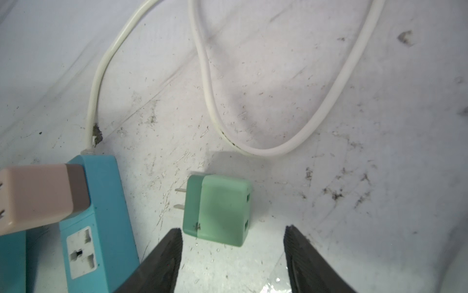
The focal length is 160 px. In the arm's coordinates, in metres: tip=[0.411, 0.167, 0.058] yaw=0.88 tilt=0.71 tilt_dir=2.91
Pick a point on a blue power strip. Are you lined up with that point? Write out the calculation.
Blue power strip: pixel (101, 226)
Going straight down, the gripper lands at: (237, 226)
Gap right in the picture ≈ -0.122 m
Gap up in the picture ≈ -0.010 m
Picture right, in the arm's axes = (cos(yaw), sin(yaw)) = (cos(0.88), sin(0.88)) = (0.637, 0.771)
Picture up, in the arm's axes = (-sin(yaw), cos(yaw)) = (-0.771, 0.637)
Move = gap right × picture right + gap up × picture up = -0.122 × (0.637, 0.771) + (-0.010) × (-0.771, 0.637) = (-0.070, -0.100) m
Target = tip + move = (0.411, 0.167) + (-0.070, -0.100) = (0.341, 0.067) m
Length of the move = √((-0.070)² + (-0.100)²) = 0.122 m
Lined up (within 0.02 m)? 0.122 ≥ 0.02, so no
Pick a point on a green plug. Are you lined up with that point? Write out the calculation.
Green plug: pixel (217, 212)
Going straight down, the gripper lands at: (237, 226)
Gap right in the picture ≈ -0.014 m
Gap up in the picture ≈ 0.008 m
Picture right, in the arm's axes = (cos(yaw), sin(yaw)) = (cos(0.88), sin(0.88)) = (0.637, 0.771)
Picture up, in the arm's axes = (-sin(yaw), cos(yaw)) = (-0.771, 0.637)
Move = gap right × picture right + gap up × picture up = -0.014 × (0.637, 0.771) + 0.008 × (-0.771, 0.637) = (-0.015, -0.006) m
Target = tip + move = (0.411, 0.167) + (-0.015, -0.006) = (0.396, 0.161) m
Length of the move = √((-0.015)² + (-0.006)²) = 0.016 m
Lined up (within 0.02 m)? 0.016 < 0.02, so yes
